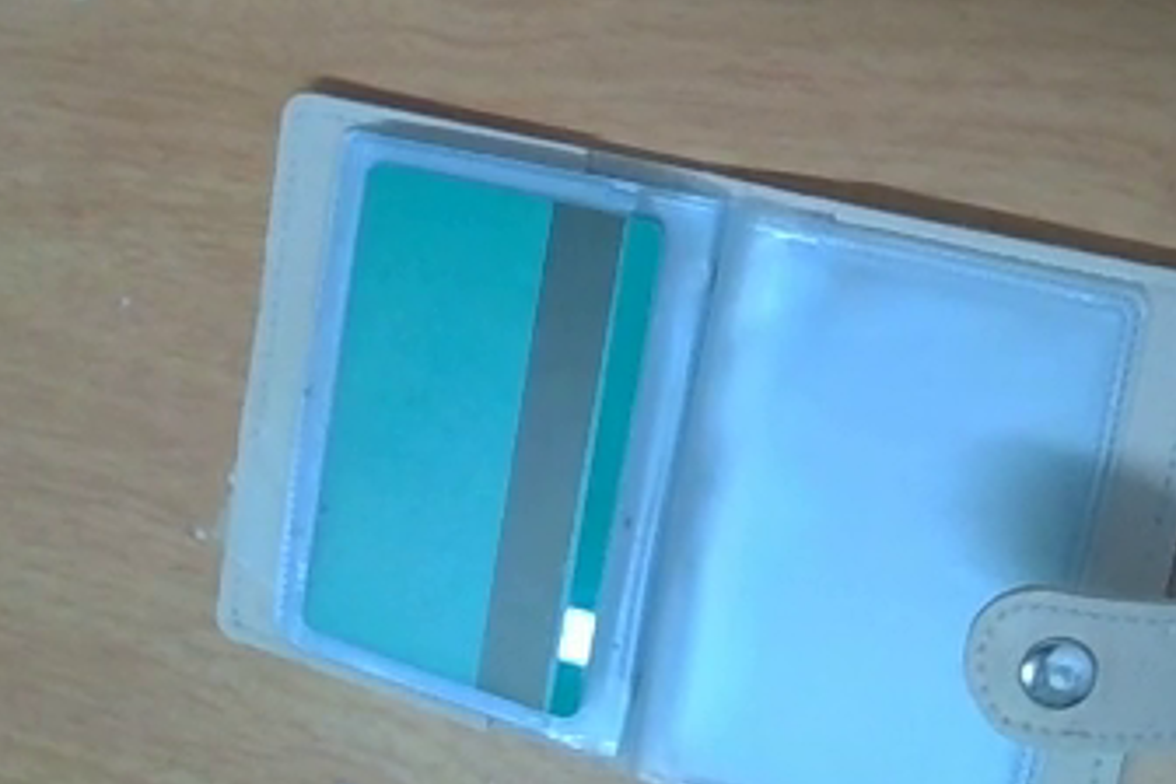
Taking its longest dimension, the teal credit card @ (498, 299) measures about 86 mm.
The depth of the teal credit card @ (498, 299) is 229 mm.
